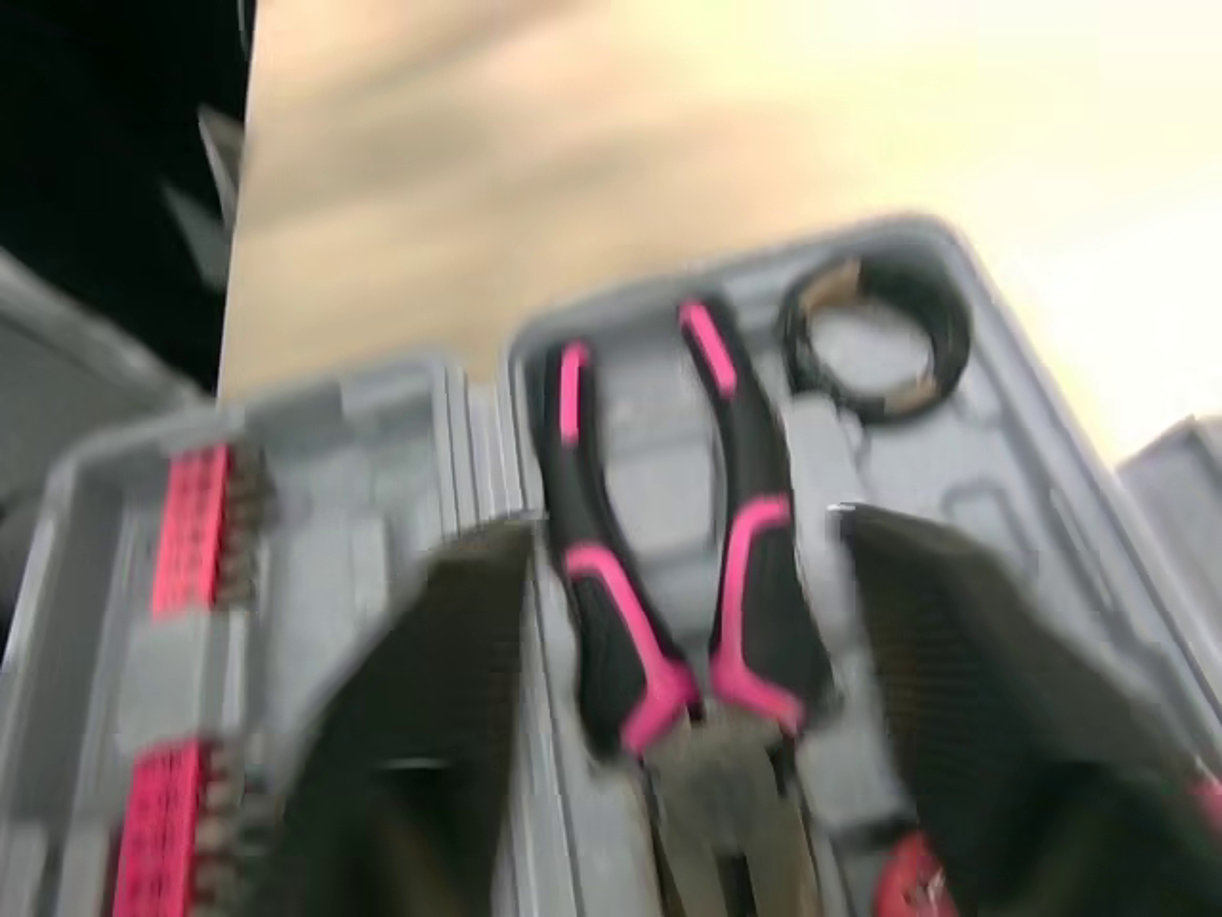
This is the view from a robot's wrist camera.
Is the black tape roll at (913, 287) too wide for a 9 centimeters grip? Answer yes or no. no
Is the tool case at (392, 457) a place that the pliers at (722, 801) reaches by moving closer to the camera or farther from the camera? farther
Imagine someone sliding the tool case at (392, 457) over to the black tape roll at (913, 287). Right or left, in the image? right
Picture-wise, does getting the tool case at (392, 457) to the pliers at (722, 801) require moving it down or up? down
